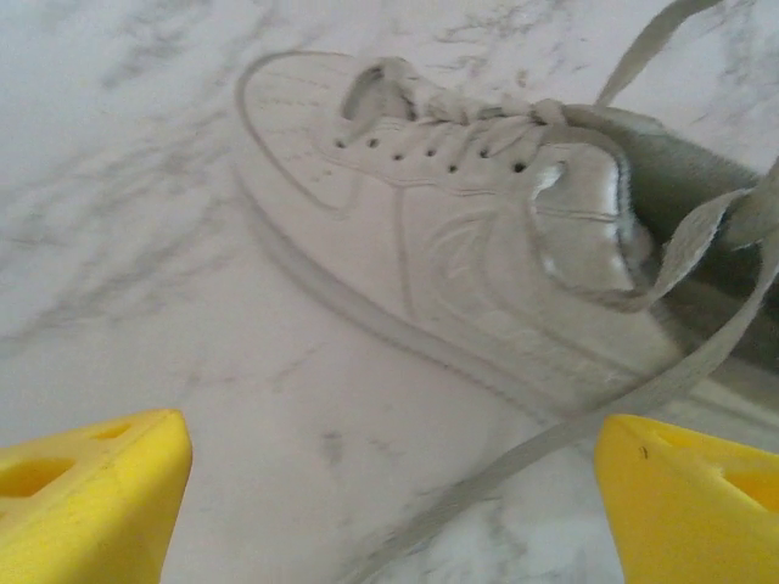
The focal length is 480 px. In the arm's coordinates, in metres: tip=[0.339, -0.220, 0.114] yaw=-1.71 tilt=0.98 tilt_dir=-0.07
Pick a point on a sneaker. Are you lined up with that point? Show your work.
Sneaker: at (463, 269)
Going straight down, the gripper lands at: (417, 480)
Error right in the picture ~ 0.018 m
Error up in the picture ~ 0.059 m
Picture right, in the arm's axes = (cos(yaw), sin(yaw)) = (cos(-1.71), sin(-1.71)) = (-0.139, -0.990)
Picture up, in the arm's axes = (-sin(yaw), cos(yaw)) = (0.990, -0.139)
Move = error right * picture right + error up * picture up = 0.018 * (-0.139, -0.990) + 0.059 * (0.990, -0.139) = (0.056, -0.026) m
Target = tip + move = (0.339, -0.220) + (0.056, -0.026) = (0.395, -0.246) m
Length of the move = sqrt(0.056**2 + (-0.026)**2) = 0.062 m
Lined up (within 0.02 m)? 0.062 >= 0.02, so no
